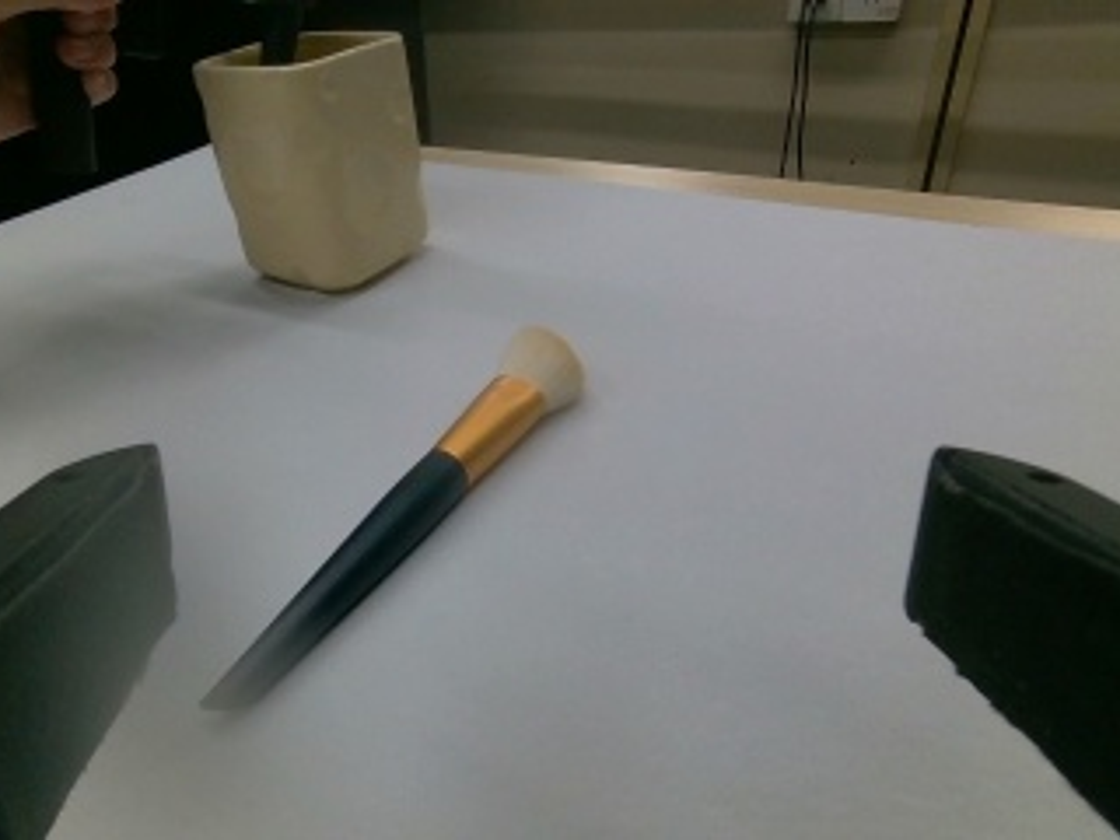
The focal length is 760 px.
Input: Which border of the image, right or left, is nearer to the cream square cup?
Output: left
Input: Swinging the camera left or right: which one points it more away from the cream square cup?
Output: right
